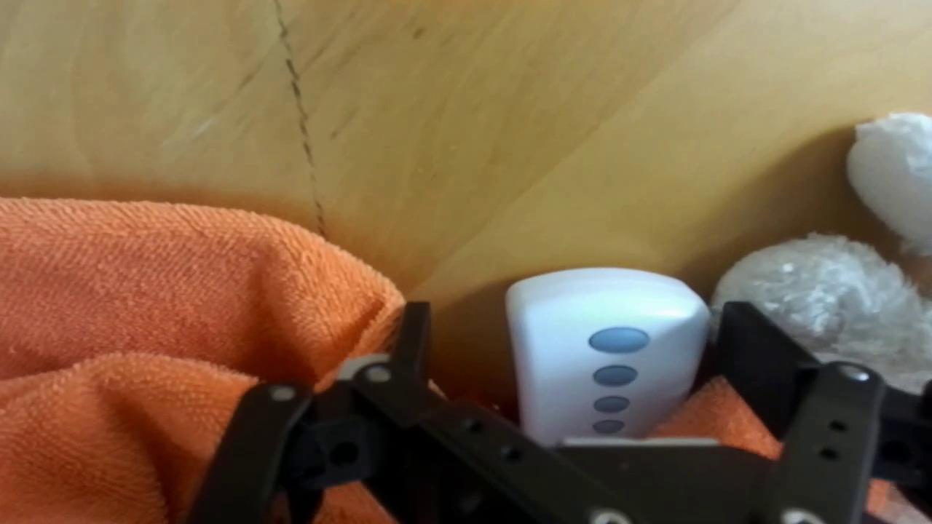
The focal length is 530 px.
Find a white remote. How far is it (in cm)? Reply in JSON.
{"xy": [609, 357], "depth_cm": 15.9}
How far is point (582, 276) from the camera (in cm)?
16.5
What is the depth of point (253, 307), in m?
0.160
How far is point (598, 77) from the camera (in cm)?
14.9
